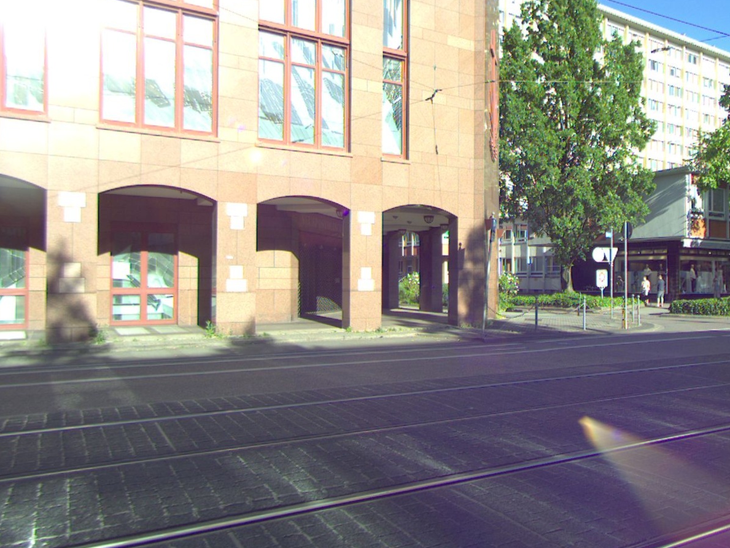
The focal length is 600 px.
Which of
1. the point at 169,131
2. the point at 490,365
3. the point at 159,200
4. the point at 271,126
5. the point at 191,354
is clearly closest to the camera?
the point at 490,365

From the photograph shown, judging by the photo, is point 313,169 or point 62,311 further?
point 313,169

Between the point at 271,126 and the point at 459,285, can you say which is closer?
the point at 271,126

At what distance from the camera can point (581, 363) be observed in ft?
29.4

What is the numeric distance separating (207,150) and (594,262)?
25896mm

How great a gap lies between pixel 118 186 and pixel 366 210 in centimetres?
694

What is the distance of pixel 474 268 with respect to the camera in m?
19.1

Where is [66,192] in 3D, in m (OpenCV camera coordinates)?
(-6.73, -1.77, 14.33)

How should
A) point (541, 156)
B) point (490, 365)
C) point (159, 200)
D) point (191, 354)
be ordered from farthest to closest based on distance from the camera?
point (541, 156)
point (159, 200)
point (191, 354)
point (490, 365)

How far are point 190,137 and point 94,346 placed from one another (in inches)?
215

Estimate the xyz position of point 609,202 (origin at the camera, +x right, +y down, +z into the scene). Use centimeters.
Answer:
(1464, -411, 3508)

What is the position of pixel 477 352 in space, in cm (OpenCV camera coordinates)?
(217, 143, 1140)

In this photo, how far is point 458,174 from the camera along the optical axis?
18.9 metres

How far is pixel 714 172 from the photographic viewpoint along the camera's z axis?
1240 inches

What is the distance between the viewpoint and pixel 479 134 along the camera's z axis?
62.7ft

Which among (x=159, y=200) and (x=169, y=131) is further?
(x=159, y=200)

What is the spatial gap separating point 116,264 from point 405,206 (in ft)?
29.5

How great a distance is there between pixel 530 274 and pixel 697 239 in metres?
25.6

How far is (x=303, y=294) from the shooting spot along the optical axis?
2699cm

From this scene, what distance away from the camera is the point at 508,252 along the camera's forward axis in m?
64.1

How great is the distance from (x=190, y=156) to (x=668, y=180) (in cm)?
3070

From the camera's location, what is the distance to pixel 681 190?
3492cm

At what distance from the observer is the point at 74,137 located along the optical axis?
14.4m
